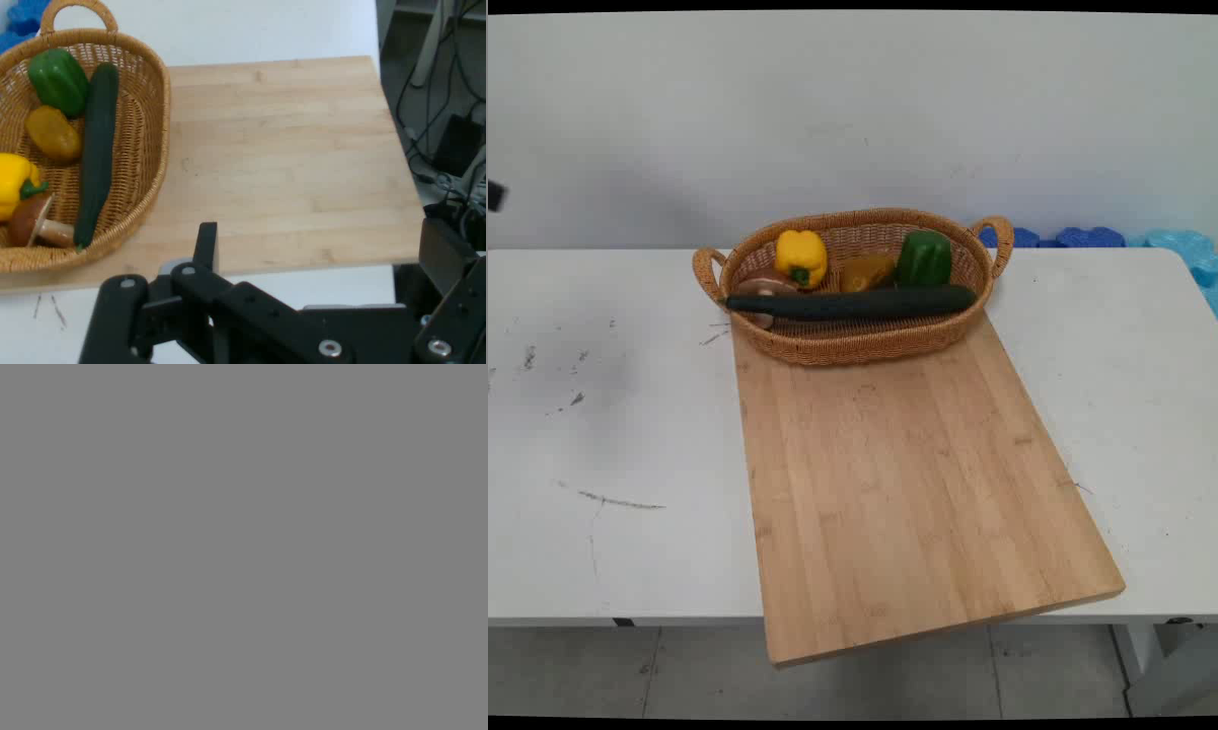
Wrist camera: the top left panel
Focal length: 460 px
Input: At what distance from the camera does the board located at (290, 166) appear? Answer in centimeters. Round it.
Output: Maybe 63cm.
Input: i need the depth for the basket located at (145, 152)
Answer in centimeters. Round it.
Output: The basket located at (145, 152) sits about 63cm away.
Input: Camera distance of the surface at (103, 319)? Answer in centimeters. Round it.
Output: 11cm.
Input: How far is the basket located at (145, 152) located from the board located at (290, 166)? Answer in centimeters. Round it.
Output: About 20cm apart.
Input: Looking at this photo, what's the depth of the surface at (169, 301)? Answer in centimeters. Round it.
Output: Close to 13cm.
Input: Find the distance between the surface at (67, 261) and the camera. Answer in centimeters. Round it.
Output: It's about 48cm away.
